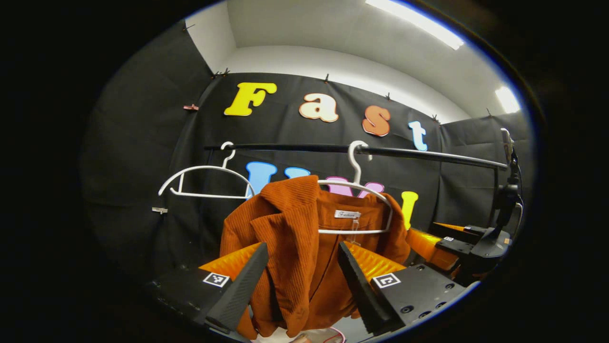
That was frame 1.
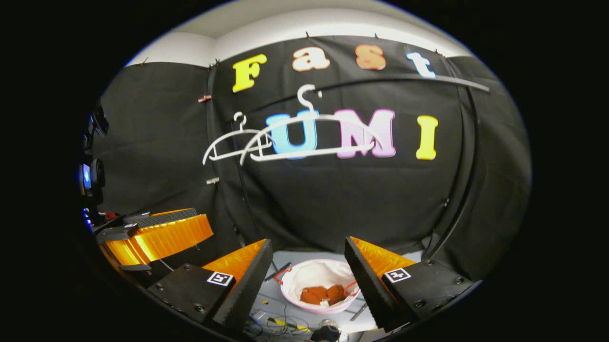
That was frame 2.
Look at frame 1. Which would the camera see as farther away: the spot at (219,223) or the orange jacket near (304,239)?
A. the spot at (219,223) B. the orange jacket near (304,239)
A
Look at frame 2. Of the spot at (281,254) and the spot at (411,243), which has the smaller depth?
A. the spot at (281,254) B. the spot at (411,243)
B
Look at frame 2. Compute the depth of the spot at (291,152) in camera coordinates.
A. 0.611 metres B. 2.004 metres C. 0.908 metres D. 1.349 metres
C
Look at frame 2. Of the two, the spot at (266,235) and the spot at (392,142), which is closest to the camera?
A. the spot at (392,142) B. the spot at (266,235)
A
